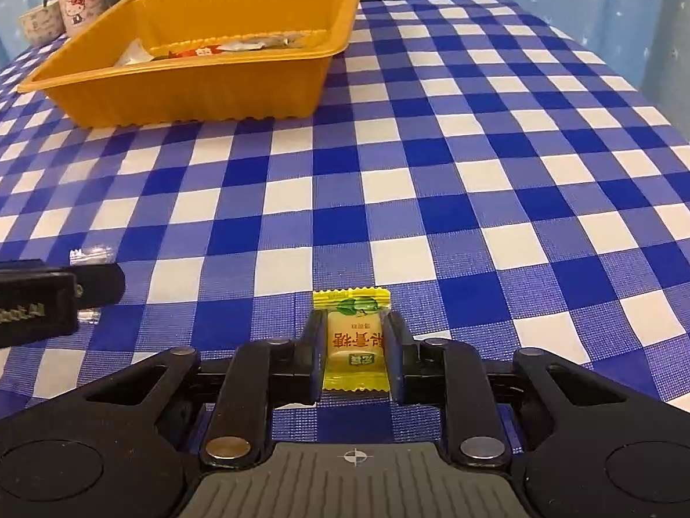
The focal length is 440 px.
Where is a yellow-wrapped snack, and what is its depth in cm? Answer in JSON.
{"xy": [354, 310], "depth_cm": 14.0}
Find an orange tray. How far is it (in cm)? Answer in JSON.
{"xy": [309, 1], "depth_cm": 39.1}
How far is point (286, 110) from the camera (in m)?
0.293
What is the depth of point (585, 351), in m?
0.158
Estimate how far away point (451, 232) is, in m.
0.213
